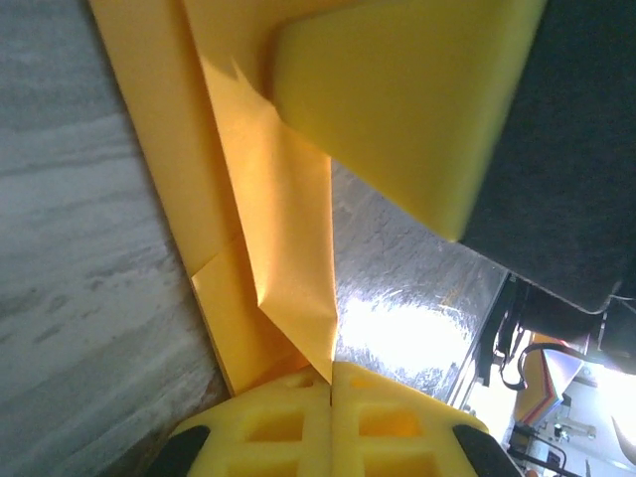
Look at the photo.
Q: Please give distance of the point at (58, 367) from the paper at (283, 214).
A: 4.2 centimeters.
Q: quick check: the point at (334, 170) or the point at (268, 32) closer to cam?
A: The point at (268, 32).
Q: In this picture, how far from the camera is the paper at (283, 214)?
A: 7.3 centimeters.
